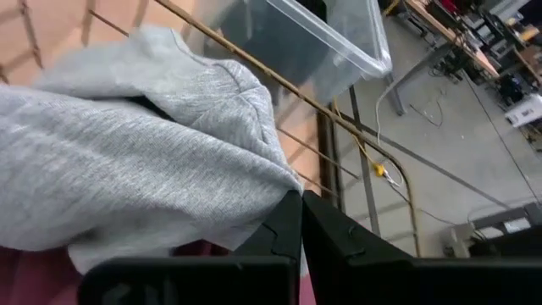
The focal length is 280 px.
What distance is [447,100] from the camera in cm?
380.0

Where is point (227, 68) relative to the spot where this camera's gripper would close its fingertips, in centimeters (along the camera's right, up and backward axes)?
(-3.2, 5.8, -1.6)

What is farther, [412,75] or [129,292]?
[412,75]

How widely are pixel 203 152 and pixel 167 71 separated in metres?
0.046

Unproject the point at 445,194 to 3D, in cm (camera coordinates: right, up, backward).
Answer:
(151.9, -35.6, -238.6)

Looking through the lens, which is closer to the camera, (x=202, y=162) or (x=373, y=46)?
(x=202, y=162)

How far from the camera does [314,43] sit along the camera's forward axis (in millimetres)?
212

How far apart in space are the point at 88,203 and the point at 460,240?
2.428 meters

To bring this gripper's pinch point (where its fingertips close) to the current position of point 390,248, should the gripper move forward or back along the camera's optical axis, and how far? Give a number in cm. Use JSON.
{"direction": "back", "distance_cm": 4.8}

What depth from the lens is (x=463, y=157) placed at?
304.9 centimetres

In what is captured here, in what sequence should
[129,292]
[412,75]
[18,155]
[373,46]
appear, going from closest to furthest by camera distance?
[129,292]
[18,155]
[373,46]
[412,75]

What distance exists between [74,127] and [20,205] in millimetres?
34

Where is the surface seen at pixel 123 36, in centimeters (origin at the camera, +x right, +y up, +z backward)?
(-16.3, 12.7, -29.4)

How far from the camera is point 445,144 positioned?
2.950 meters

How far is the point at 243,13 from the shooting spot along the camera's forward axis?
0.208 meters

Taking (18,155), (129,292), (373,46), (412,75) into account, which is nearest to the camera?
(129,292)

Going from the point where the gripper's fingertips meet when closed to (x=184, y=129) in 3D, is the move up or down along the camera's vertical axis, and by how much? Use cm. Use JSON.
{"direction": "up", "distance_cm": 2.8}

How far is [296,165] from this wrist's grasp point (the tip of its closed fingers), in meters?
0.223

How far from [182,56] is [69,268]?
0.131 meters

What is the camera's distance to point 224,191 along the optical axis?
0.105 metres

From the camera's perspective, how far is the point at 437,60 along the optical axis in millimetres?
2527

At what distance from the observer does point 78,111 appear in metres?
0.101

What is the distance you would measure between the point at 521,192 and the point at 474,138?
0.847m

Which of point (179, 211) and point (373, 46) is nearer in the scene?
point (179, 211)

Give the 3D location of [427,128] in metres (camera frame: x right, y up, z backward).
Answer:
(1.663, 0.277, -2.935)

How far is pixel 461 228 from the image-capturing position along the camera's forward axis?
6.797ft

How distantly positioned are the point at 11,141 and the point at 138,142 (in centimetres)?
4.2
